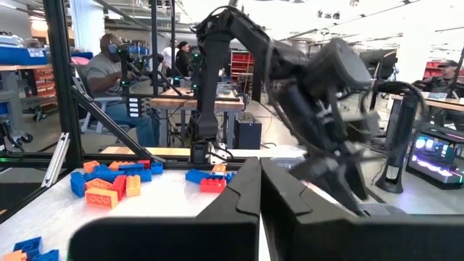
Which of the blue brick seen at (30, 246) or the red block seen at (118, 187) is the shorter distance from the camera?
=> the blue brick
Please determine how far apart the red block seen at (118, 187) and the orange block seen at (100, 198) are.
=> 4.4 centimetres
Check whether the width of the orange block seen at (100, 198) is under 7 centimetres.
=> yes
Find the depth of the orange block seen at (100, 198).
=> 50.3 centimetres
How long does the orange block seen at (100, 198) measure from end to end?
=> 7.1 centimetres
